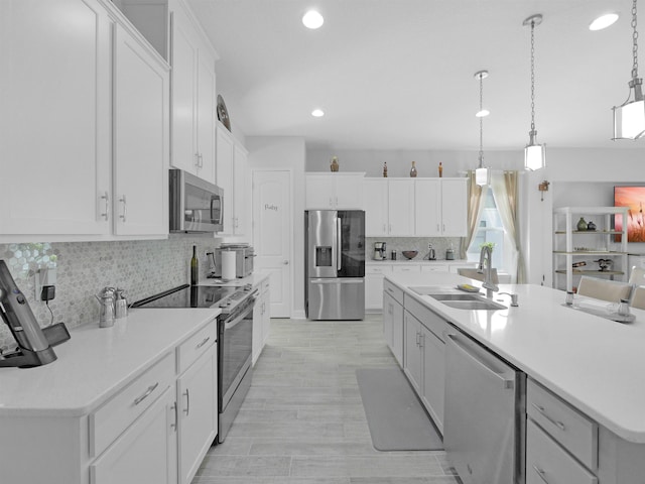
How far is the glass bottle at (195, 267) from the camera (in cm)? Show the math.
Edge pixels: (194, 245), (194, 285)
Physical span ~ 37.5 cm
Apparent span = 285 - 245 = 40 px
Focal length ~ 350 px
Distance = focal length * physical span / apparent span = 350 * 37.5 / 40 = 328.1 cm
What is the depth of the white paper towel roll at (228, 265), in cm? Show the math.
Edge pixels: (228, 250), (228, 280)
Physical span ~ 30.0 cm
Apparent span = 280 - 250 = 30 px
Distance = focal length * physical span / apparent span = 350 * 30.0 / 30 = 350.0 cm
